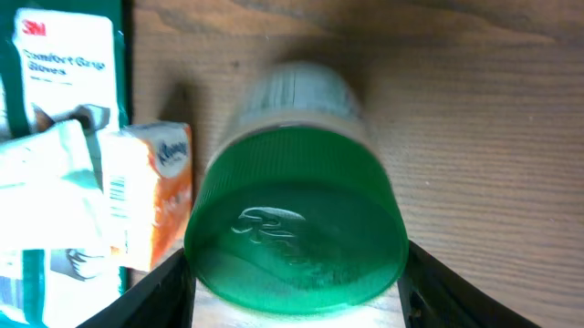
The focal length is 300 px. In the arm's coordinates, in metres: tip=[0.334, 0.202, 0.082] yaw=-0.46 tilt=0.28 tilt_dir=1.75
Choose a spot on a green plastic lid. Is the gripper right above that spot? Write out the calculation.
Green plastic lid: at (297, 229)
Going straight down, the gripper lands at: (288, 271)
Error right in the image: about 0.004 m
Error up in the image: about 0.020 m
Image right, in the arm's axes = (cos(yaw), sin(yaw)) = (cos(-0.46), sin(-0.46)) = (0.896, -0.444)
Image up, in the arm's axes = (-sin(yaw), cos(yaw)) = (0.444, 0.896)
Move = error right * image right + error up * image up = 0.004 * (0.896, -0.444) + 0.020 * (0.444, 0.896) = (0.012, 0.016) m
New position = tip + move = (0.334, 0.202) + (0.012, 0.016) = (0.346, 0.218) m
Length of the move = sqrt(0.012^2 + 0.016^2) = 0.02000 m
Lined up (within 0.02 m)? 0.02000 >= 0.02, so no
